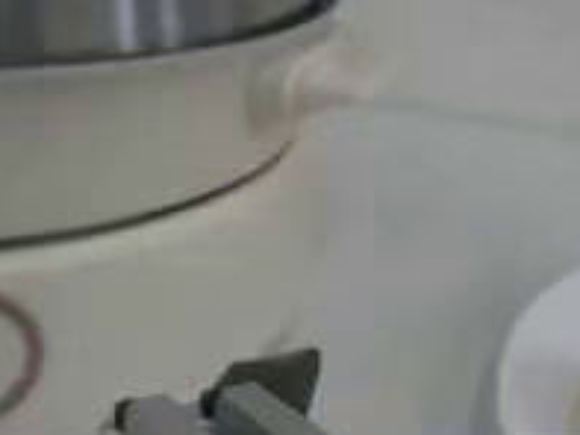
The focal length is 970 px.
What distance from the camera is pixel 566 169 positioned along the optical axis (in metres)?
0.650

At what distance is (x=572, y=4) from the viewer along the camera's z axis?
645mm

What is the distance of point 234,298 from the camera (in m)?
0.356

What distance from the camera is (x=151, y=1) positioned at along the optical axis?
0.288 meters

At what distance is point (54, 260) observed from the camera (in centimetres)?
31.0

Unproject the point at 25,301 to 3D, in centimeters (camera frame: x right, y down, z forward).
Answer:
(-7.6, 2.4, 31.0)

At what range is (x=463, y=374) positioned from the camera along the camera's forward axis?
0.443m

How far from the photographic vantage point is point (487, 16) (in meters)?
0.666

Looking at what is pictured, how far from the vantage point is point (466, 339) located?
18.33 inches

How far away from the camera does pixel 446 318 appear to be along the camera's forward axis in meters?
0.479

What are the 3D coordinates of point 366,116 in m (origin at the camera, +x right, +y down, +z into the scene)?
(0.057, -0.073, 0.700)

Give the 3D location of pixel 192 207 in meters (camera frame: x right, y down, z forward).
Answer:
(-0.031, -0.004, 0.337)
